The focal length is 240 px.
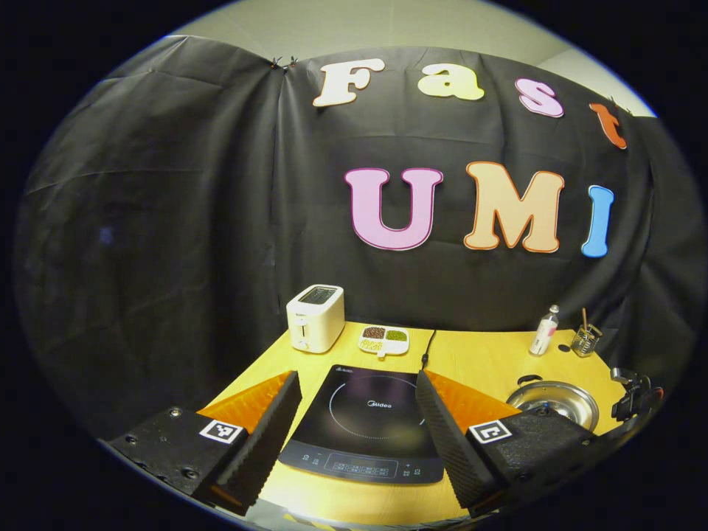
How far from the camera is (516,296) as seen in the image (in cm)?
63.9

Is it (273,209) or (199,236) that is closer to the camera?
(199,236)

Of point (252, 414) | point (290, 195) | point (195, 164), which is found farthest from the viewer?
point (290, 195)

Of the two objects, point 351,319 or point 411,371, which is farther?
point 351,319

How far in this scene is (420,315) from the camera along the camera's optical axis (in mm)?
747

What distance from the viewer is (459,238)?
64.3 cm

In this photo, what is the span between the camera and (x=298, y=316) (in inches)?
23.66

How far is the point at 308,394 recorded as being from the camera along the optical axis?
454 millimetres

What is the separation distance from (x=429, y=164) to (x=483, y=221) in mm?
246

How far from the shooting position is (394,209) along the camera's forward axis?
26.90 inches

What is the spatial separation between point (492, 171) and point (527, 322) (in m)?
0.596

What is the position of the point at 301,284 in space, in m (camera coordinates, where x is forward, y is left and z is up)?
(0.845, 0.194, -0.078)

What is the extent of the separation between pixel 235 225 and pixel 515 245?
0.886 meters

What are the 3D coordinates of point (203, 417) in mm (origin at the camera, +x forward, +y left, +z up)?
(66, 68, -75)

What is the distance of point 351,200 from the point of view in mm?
724

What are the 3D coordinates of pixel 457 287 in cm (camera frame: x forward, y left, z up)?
(68.6, -32.5, -7.9)

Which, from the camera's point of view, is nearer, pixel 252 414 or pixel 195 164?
pixel 252 414

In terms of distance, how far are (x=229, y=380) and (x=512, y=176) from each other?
117.8cm

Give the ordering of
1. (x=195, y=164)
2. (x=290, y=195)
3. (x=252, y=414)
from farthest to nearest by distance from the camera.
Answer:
(x=290, y=195) → (x=195, y=164) → (x=252, y=414)

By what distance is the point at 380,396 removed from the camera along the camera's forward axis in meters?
0.408

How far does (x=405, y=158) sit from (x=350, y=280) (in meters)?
0.483

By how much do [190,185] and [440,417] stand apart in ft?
2.400

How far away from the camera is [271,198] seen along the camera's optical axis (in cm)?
80.0
